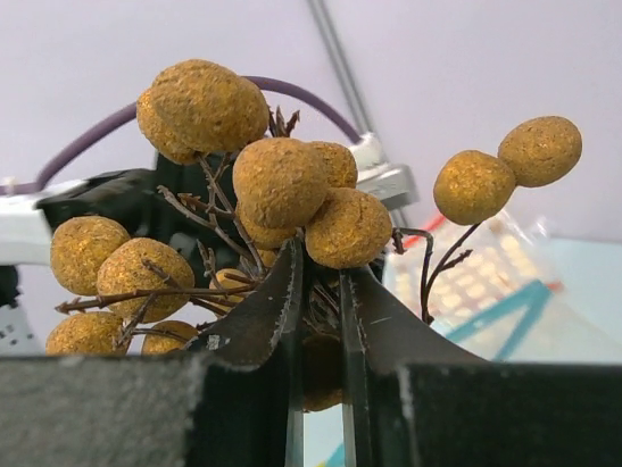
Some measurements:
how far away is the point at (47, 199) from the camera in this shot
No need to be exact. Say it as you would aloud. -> thirty centimetres
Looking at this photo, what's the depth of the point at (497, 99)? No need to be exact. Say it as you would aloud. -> seventy-two centimetres
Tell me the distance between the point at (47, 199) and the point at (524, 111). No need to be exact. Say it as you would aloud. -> sixty-six centimetres
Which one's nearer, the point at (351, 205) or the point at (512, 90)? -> the point at (351, 205)
